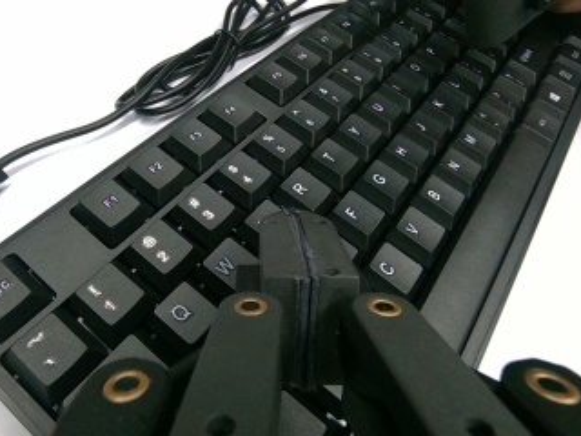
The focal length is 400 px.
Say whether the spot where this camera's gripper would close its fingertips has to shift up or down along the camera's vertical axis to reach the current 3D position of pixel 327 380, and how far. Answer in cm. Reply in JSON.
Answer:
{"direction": "down", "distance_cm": 2.4}

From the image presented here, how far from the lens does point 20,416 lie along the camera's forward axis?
3.39 inches

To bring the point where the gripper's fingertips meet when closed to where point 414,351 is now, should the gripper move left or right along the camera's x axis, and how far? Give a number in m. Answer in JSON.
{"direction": "right", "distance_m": 0.018}

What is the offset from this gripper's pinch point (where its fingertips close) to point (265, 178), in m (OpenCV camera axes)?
(-0.009, -0.021, 0.019)

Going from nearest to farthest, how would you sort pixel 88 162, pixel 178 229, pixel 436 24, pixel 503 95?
pixel 178 229 → pixel 88 162 → pixel 503 95 → pixel 436 24

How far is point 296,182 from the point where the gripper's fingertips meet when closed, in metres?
0.029

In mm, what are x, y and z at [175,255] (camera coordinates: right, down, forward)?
(-33, 11, 112)

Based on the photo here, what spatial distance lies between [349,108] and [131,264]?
107mm

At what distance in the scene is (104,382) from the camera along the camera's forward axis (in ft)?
0.173

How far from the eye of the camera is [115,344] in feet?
0.323

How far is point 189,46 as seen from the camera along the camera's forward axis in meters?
0.199

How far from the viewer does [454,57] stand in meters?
0.201

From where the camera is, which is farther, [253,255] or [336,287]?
[253,255]

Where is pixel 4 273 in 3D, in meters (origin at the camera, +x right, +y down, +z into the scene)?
(-0.076, 0.015, 0.099)

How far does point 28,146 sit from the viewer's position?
135 mm

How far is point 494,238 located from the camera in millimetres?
144

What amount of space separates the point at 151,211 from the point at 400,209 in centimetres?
8.7

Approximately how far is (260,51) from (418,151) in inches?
4.02

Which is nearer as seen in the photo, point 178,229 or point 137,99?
point 178,229

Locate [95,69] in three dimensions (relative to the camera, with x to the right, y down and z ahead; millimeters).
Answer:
(-91, -69, 177)

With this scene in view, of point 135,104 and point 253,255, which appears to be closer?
point 253,255

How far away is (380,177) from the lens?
0.473 feet

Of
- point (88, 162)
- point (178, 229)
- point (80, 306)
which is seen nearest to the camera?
point (80, 306)

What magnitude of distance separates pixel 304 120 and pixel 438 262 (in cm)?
7.0

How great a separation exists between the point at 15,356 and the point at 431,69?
193mm

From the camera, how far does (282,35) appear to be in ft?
0.706

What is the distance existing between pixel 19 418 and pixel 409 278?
0.111m
